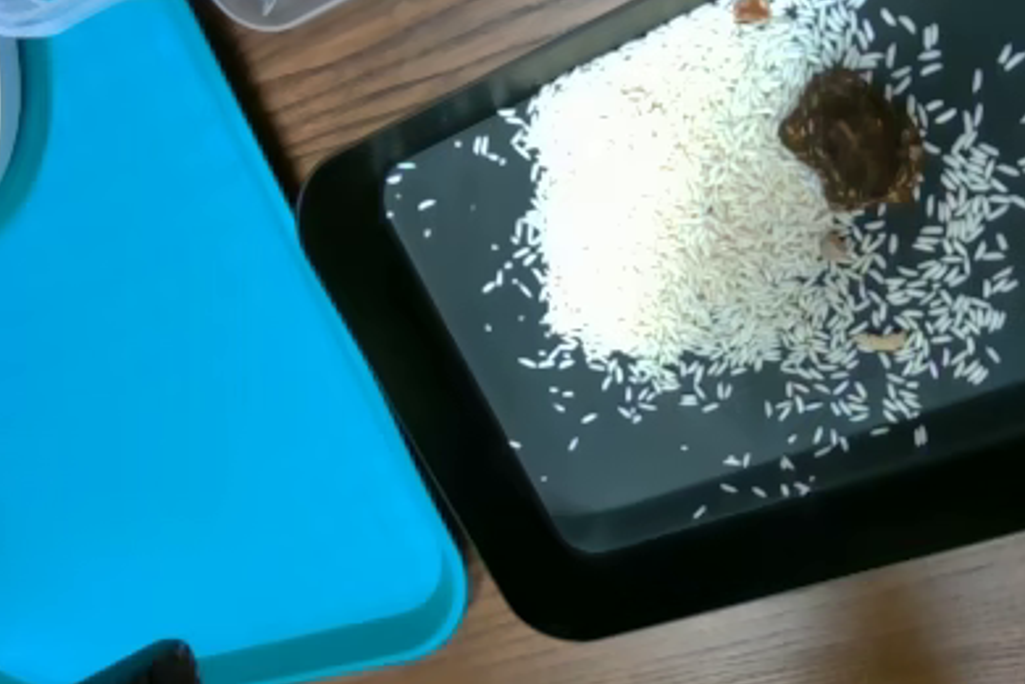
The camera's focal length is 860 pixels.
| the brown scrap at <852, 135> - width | 3 centimetres |
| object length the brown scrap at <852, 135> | 4 centimetres |
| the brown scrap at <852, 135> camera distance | 24 centimetres |
